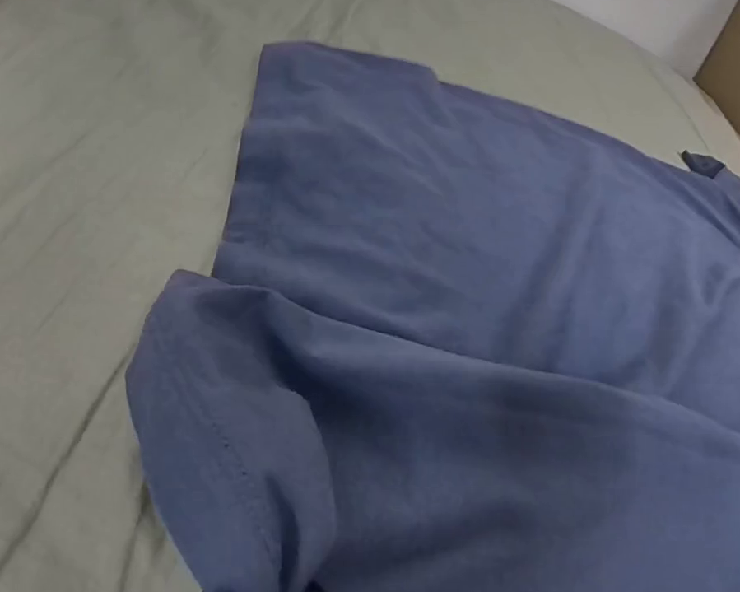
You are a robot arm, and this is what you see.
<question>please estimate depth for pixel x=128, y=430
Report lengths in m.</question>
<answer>~0.13 m</answer>
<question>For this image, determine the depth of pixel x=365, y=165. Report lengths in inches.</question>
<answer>~10 in</answer>
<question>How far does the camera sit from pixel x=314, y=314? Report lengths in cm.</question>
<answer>~18 cm</answer>
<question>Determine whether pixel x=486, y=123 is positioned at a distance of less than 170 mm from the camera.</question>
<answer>no</answer>
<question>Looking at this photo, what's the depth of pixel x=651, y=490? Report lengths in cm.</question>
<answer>~18 cm</answer>
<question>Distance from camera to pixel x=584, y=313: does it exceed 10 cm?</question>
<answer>yes</answer>
